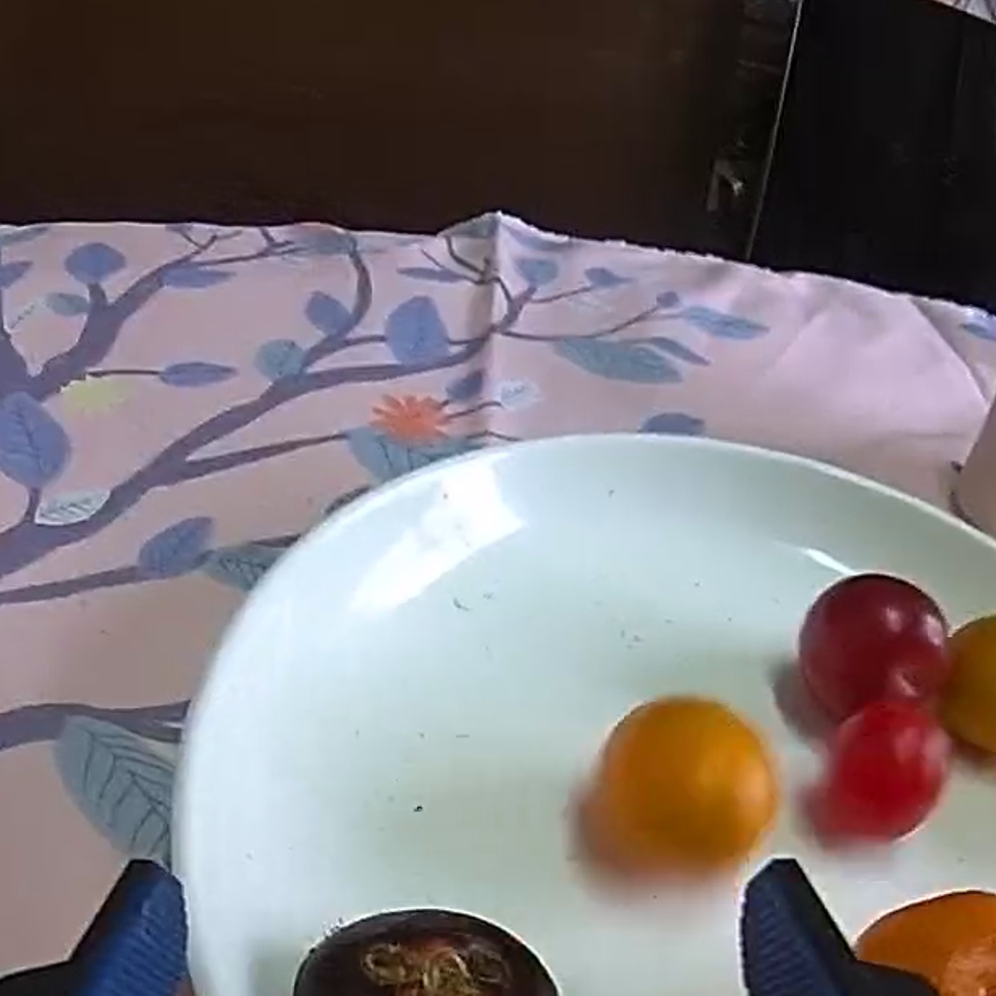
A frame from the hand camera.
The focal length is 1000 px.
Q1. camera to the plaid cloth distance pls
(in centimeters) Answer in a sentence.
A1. The camera can't see the plaid cloth from here.

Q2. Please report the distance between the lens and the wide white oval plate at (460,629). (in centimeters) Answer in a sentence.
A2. I'd say 24.1 centimetres.

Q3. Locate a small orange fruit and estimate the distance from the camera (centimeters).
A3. (684,784), 19.3 centimetres

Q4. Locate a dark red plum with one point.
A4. (872,644)

